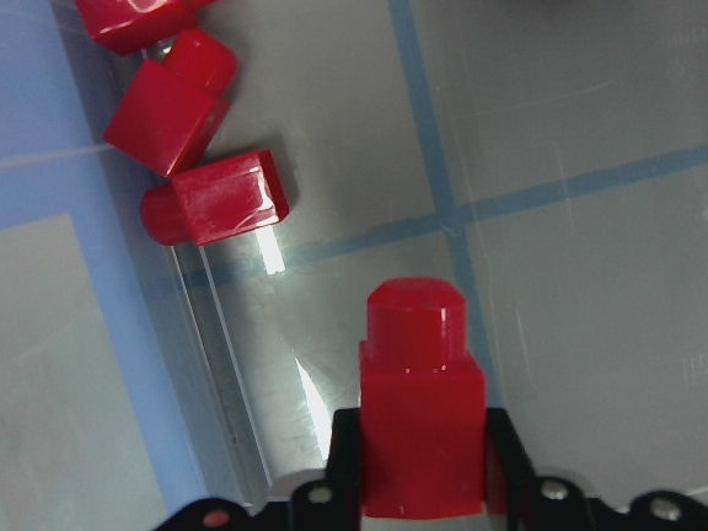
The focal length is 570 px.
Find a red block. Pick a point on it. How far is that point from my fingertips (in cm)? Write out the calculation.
Where the fingertips would meet: at (419, 442), depth ≈ 16.0 cm
Red block: at (423, 384), depth ≈ 13.5 cm
Ahead = object depth - fingertip depth = 13.5 - 16.0 = -2.5 cm
Right of the fingertips ≈ -0.1 cm
Down from the fingertips ≈ -2.3 cm
Straight-line distance = √(ahead² + right² + down²) = √((-2.5)² + (-0.1)² + (-2.3)²) = 3.4 cm
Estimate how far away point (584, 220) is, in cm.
27.9
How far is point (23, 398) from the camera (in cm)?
15.7
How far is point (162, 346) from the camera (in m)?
0.243
